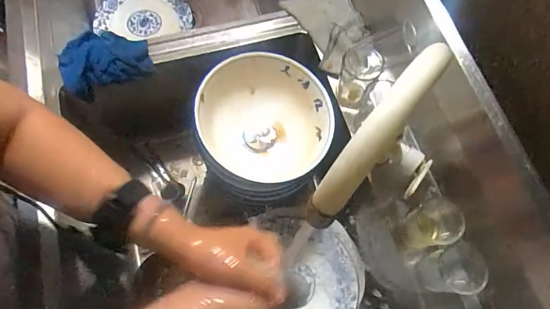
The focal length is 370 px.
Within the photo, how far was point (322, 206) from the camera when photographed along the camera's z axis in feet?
0.857

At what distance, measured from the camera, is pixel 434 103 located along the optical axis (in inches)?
20.05

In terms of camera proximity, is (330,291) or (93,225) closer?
(93,225)

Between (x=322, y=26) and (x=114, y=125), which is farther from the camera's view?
(x=114, y=125)

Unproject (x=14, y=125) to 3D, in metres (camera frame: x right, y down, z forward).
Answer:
(-0.244, -0.027, 0.350)

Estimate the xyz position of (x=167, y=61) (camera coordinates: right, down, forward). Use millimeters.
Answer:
(-175, -151, 605)

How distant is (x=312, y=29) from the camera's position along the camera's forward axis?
62.0 centimetres

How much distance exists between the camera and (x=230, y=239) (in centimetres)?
38.8

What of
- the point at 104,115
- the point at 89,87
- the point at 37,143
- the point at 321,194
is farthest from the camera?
the point at 104,115

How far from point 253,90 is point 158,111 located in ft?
0.643

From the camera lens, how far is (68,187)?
36.3cm

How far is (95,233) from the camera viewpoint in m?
0.386

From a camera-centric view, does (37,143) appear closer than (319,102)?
Yes

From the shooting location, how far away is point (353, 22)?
619mm

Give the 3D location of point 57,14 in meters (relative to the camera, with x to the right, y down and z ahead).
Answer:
(-0.511, -0.330, 0.878)

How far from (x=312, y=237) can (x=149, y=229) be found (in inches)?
15.26

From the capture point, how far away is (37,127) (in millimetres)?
355

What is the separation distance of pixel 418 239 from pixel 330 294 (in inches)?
8.30

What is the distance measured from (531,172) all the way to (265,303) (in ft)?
1.036

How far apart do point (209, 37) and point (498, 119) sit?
1.437ft

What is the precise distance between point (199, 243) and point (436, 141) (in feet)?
1.191

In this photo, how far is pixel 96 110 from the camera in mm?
677

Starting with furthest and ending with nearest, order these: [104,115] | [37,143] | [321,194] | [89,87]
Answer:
[104,115], [89,87], [37,143], [321,194]
